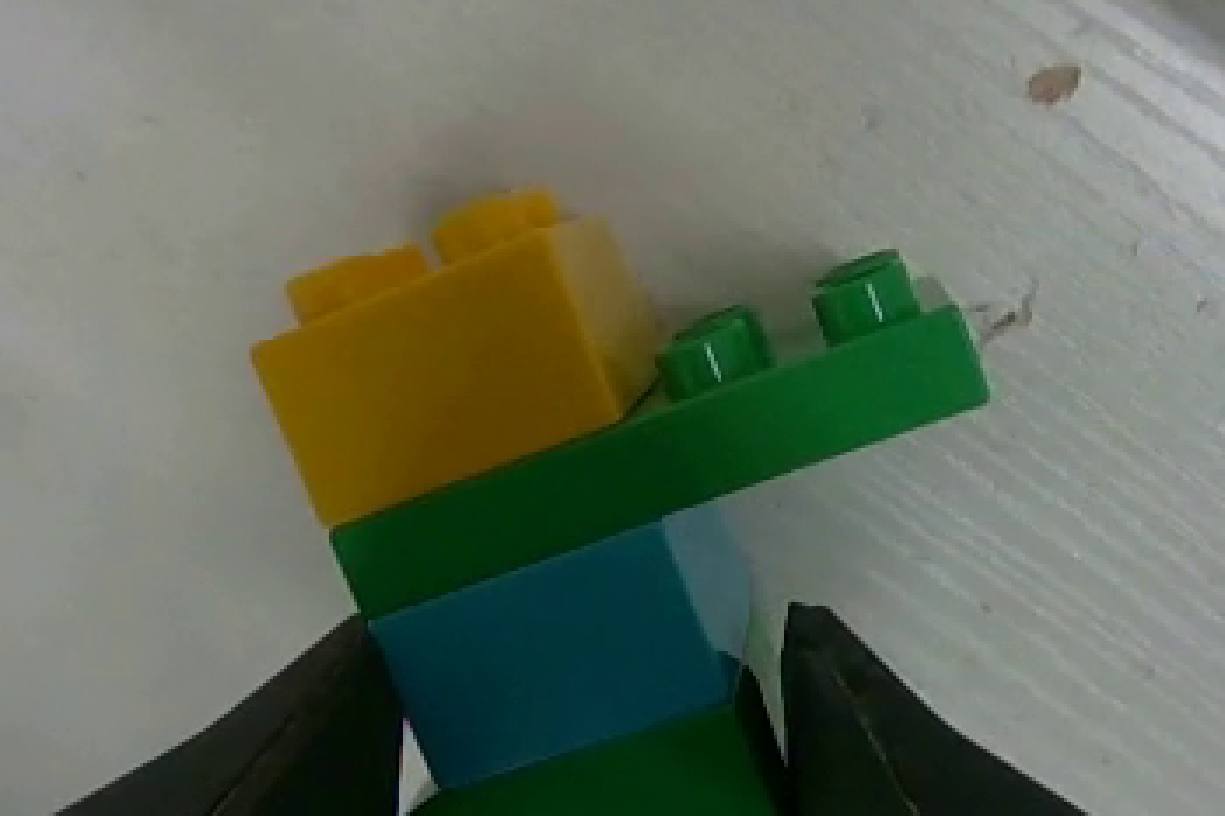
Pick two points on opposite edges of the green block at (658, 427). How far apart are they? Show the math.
Actual size ≈ 6.1 cm
Opposite edges: (333, 547), (961, 316)
Size in pixels = √((961 - 333)² + (547 - 316)²) = 669 px
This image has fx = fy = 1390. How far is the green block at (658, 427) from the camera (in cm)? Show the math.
Distance from the camera = focal length · actual size / size in pixels = 1390 · 6.1 / 669 = 12.7 cm
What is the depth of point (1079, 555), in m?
0.16
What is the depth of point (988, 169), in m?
0.16
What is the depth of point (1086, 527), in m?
0.16
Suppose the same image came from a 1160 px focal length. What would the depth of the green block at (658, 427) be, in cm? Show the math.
Distance from the camera = focal length · actual size / size in pixels = 1160 · 6.1 / 669 = 10.6 cm
